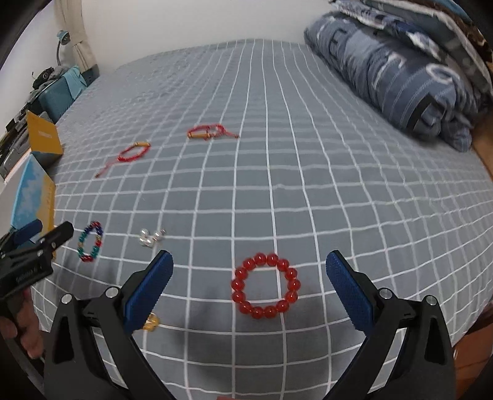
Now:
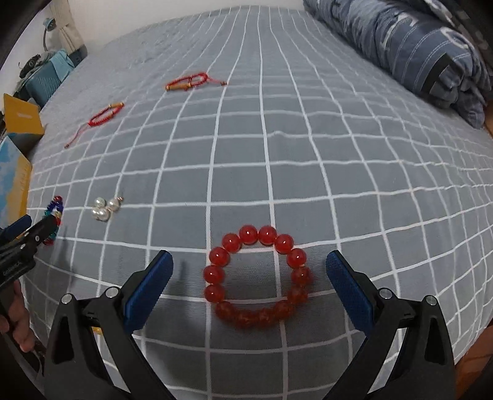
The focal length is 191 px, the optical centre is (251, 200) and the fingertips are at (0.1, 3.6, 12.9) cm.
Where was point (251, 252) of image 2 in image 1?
[261, 270]
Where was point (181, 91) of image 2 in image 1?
[202, 140]
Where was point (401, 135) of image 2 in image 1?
[377, 179]
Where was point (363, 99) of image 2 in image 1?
[349, 149]
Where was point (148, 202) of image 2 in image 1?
[187, 235]
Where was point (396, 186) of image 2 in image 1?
[367, 222]
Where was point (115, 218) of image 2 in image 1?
[159, 245]
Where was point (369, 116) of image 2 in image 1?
[352, 165]
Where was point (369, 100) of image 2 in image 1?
[354, 149]
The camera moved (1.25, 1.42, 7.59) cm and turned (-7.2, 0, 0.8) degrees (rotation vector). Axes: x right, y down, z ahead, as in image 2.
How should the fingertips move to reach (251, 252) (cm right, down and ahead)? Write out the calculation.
In image 1: (261, 270)
Lens distortion: too large to triangulate
Depth ≈ 13.1 cm
Right of the camera = (x - centre x) · depth / focal length = (251 - 251) · 13.1 / 191 = 0.0 cm
Down from the camera = (y - centre y) · depth / focal length = (252 - 200) · 13.1 / 191 = 3.6 cm
From the fingertips = (right, down, depth) - fingertips = (0.0, 3.6, 13.1) - (0.1, 3.6, 12.9) = (-0.1, 0.0, 0.2) cm
Between the fingers? yes
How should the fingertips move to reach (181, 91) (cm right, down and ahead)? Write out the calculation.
In image 1: (202, 140)
Lens distortion: too large to triangulate
Depth ≈ 23.8 cm
Right of the camera ≈ -10.5 cm
Down from the camera ≈ -16.4 cm
From the fingertips = (right, down, depth) - fingertips = (-10.5, -16.4, 23.8) - (0.1, 3.6, 12.9) = (-10.6, -20.0, 10.9) cm
Between the fingers? no
